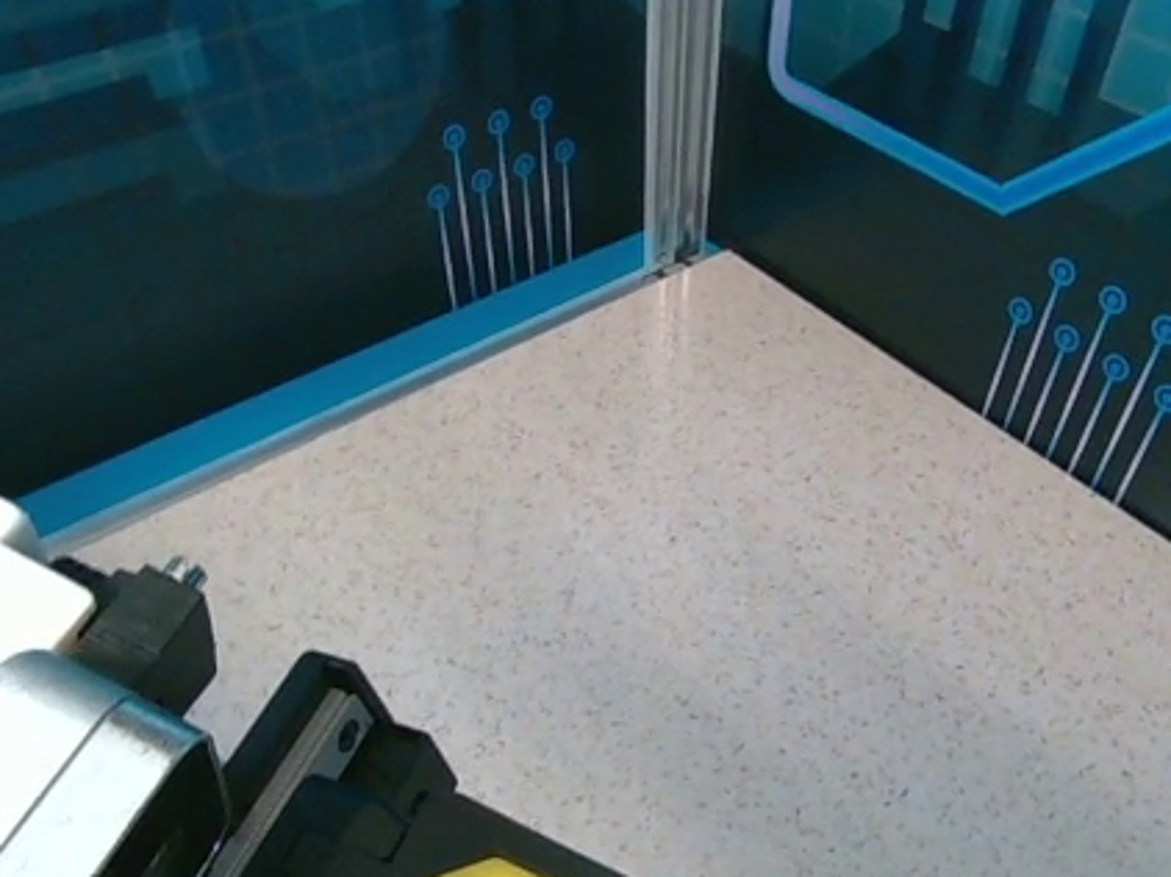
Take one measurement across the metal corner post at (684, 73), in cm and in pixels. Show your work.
True span ≈ 5.3 cm
Opposite edges: (648, 71), (718, 76)
Span in the image = √((718 - 648)² + (76 - 71)²) = 70 px
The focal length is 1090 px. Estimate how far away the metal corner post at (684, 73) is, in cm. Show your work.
Depth = focal length · true span / span in the image = 1090 · 5.3 / 70 = 82.5 cm
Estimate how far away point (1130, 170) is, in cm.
60.5
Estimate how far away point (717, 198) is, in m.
0.897
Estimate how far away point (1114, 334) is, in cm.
65.9
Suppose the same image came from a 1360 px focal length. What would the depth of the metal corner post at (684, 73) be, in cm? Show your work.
Depth = focal length · true span / span in the image = 1360 · 5.3 / 70 = 103.0 cm
